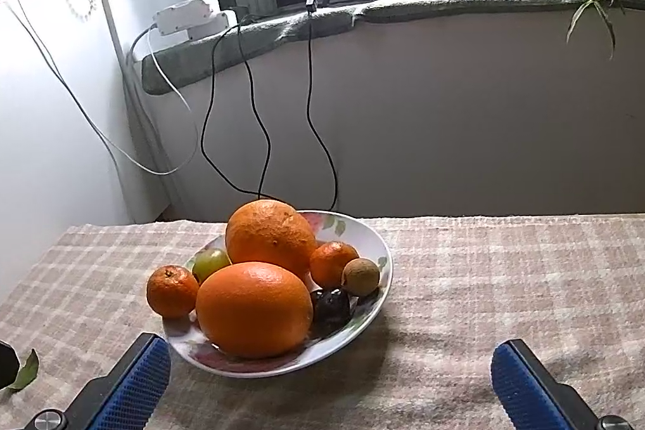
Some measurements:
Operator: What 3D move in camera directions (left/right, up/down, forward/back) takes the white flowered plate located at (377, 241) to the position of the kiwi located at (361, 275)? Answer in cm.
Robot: left by 2 cm, down by 2 cm, back by 5 cm
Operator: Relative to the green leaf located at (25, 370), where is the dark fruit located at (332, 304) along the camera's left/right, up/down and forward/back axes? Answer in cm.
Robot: right by 30 cm, up by 9 cm, back by 2 cm
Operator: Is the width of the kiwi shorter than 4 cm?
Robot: yep
